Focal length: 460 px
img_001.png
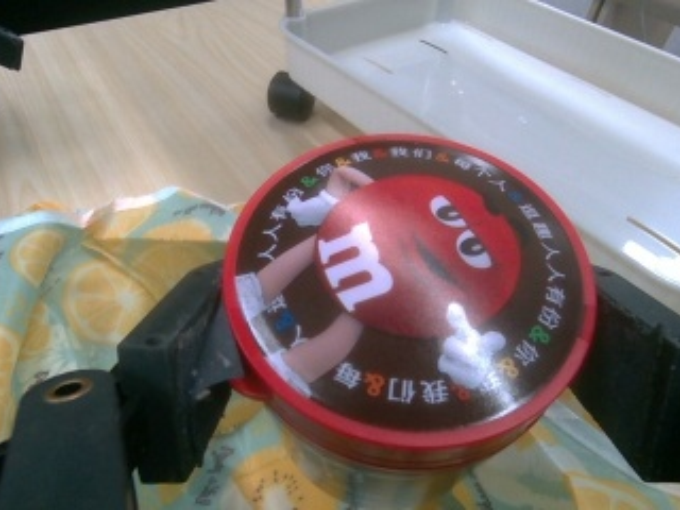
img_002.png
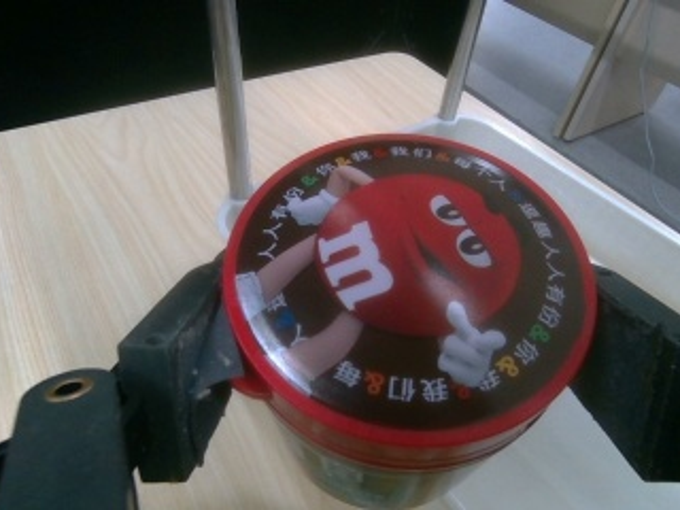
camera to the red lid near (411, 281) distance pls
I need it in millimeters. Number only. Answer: 78
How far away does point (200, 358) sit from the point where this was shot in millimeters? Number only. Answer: 76
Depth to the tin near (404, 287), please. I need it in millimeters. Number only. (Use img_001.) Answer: 78
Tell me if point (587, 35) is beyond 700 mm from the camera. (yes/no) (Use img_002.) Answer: yes
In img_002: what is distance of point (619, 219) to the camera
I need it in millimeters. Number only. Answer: 274
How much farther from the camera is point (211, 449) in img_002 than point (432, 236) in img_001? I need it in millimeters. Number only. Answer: 149
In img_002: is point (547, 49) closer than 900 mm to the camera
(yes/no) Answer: no
